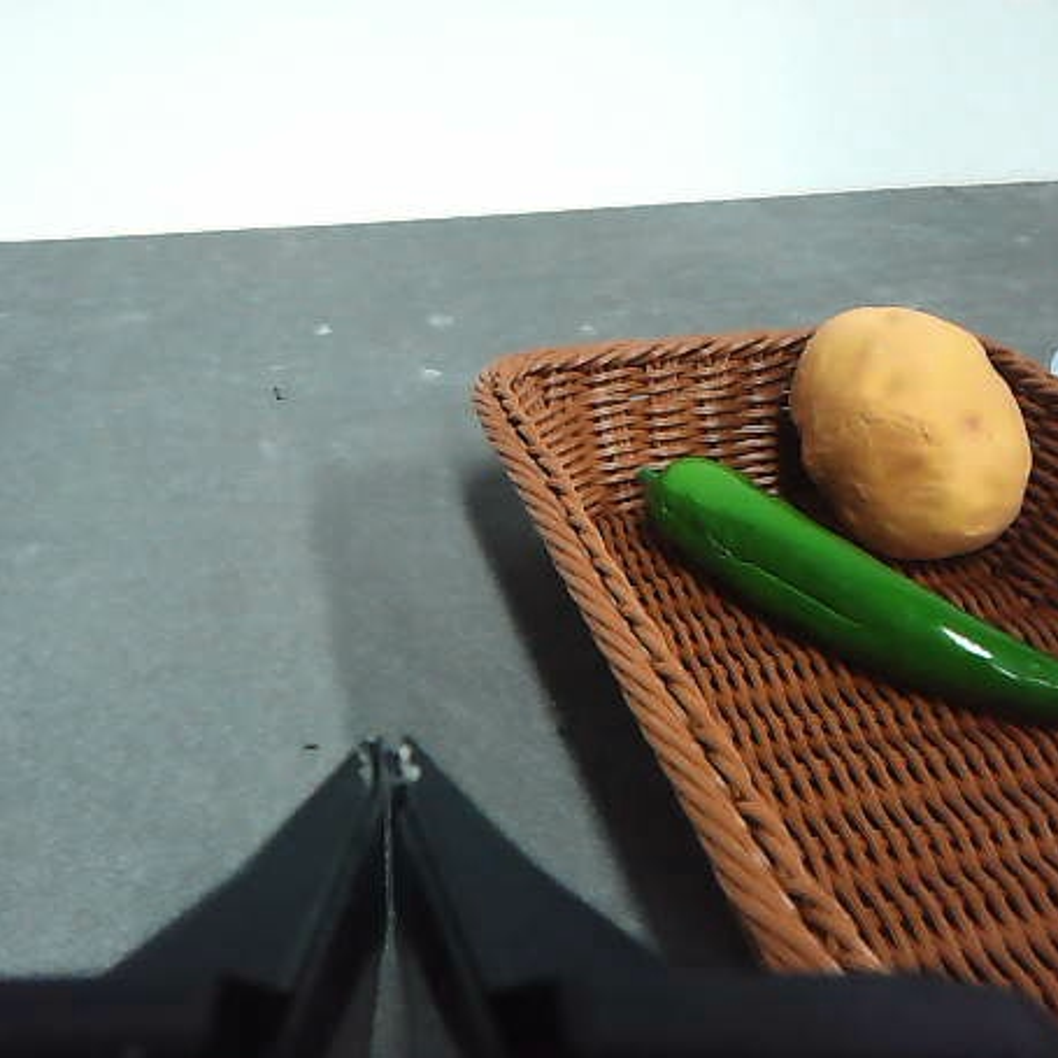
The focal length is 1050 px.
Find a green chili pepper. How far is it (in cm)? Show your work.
Location: (859, 594)
Opposite edges: (844, 657), (892, 569)
Apparent span = sqrt((892 - 844)**2 + (657 - 569)**2) = 100 px
Real span ~ 2.9 cm
Depth = focal length * real span / apparent span = 1050 * 2.9 / 100 = 30.4 cm
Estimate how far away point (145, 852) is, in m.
0.274
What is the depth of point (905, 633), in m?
0.292
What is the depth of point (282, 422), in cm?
48.3
